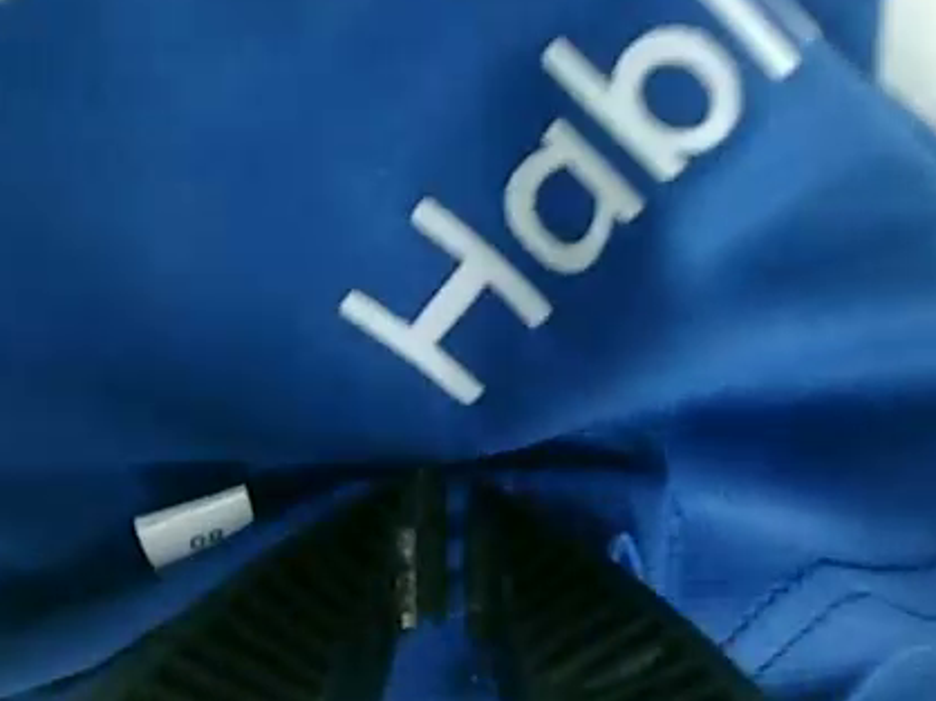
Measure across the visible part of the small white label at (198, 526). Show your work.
Physical span: about 1.6 cm
Edges: (139, 546), (252, 509)
Apparent span = sqrt((252 - 139)^2 + (546 - 509)^2) = 119 px
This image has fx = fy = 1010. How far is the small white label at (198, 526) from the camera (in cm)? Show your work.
Distance from the camera = focal length * physical span / apparent span = 1010 * 1.6 / 119 = 13.6 cm
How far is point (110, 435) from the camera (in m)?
0.128
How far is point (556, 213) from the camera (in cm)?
11.3
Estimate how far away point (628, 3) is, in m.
0.103
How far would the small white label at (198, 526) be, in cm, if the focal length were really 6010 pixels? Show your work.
Distance from the camera = focal length * physical span / apparent span = 6010 * 1.6 / 119 = 80.8 cm
